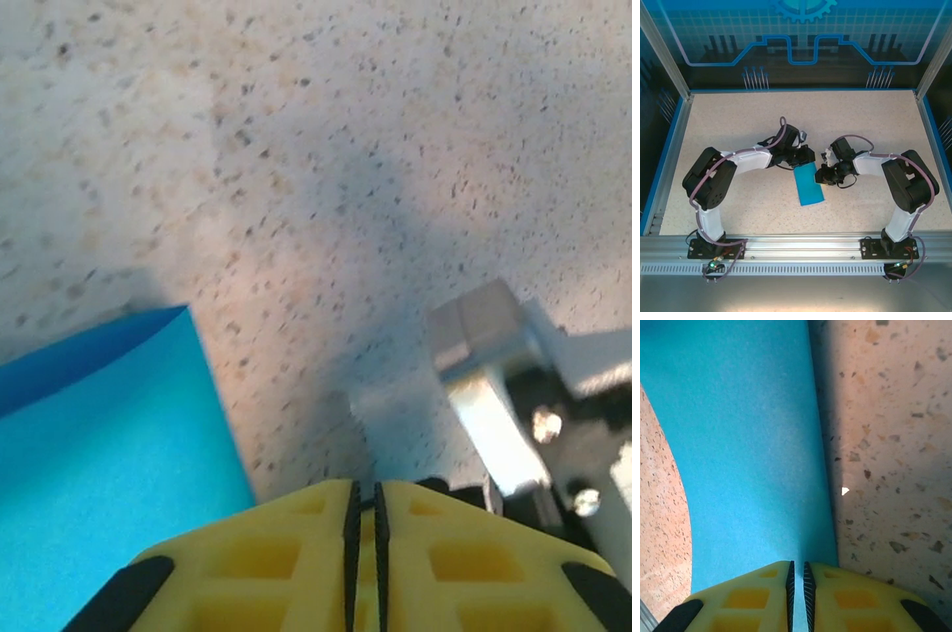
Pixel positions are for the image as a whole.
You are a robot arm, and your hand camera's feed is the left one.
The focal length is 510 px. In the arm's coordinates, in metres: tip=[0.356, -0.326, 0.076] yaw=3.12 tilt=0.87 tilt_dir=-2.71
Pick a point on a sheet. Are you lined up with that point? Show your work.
Sheet: at (59, 475)
Where the gripper would land if lowered straight down: (200, 424)
Offset right in the image ≈ -0.034 m
Offset up in the image ≈ -0.003 m
Image right, in the arm's axes = (cos(yaw), sin(yaw)) = (cos(3.12), sin(3.12)) = (-1.000, 0.022)
Image up, in the arm's axes = (-sin(yaw), cos(yaw)) = (-0.022, -1.000)
Move = offset right * image right + offset up * image up = -0.034 * (-1.000, 0.022) + (-0.003) * (-0.022, -1.000) = (0.034, 0.002) m
Goal = tip + move = (0.356, -0.326) + (0.034, 0.002) = (0.390, -0.324) m
Distance to move = sqrt(0.034^2 + 0.002^2) = 0.034 m
Lined up (within 0.02 m)? 0.034 >= 0.02, so no
